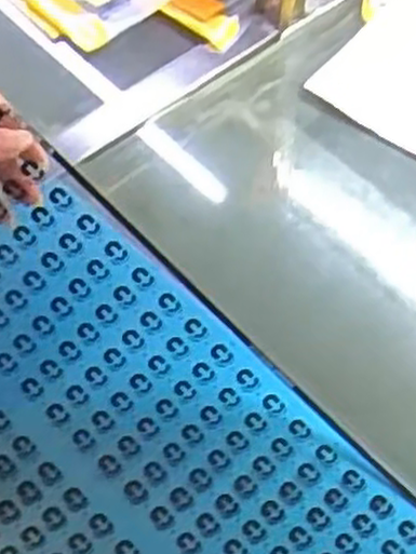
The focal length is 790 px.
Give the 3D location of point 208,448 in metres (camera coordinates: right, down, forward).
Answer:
(0.000, 0.107, 0.486)

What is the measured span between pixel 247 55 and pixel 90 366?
0.329 metres

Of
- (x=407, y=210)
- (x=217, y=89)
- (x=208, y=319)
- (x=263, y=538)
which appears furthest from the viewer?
(x=217, y=89)

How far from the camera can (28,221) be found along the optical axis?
0.512 meters

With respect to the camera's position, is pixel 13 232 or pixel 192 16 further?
pixel 192 16

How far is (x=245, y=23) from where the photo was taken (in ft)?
2.324

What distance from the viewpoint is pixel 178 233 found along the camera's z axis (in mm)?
618

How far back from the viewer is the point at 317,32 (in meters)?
0.705

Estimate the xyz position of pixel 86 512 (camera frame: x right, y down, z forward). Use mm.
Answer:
(-73, 141, 471)

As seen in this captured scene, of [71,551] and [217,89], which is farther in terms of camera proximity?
[217,89]

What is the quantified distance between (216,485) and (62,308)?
0.147 meters

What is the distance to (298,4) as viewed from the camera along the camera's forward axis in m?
0.699

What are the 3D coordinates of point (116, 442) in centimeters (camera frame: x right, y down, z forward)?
(-5.7, 10.3, 49.1)

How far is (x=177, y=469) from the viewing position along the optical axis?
482 mm

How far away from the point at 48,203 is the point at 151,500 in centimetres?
19.4

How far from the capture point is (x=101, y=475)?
1.583 feet

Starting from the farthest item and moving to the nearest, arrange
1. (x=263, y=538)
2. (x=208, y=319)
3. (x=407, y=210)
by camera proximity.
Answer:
(x=407, y=210) > (x=208, y=319) > (x=263, y=538)

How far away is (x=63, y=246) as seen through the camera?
51.2cm

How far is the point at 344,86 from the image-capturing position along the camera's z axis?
2.242 ft

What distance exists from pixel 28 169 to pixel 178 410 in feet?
0.571

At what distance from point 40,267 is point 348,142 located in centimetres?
26.3

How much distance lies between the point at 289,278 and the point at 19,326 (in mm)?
193

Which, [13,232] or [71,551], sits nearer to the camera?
[71,551]
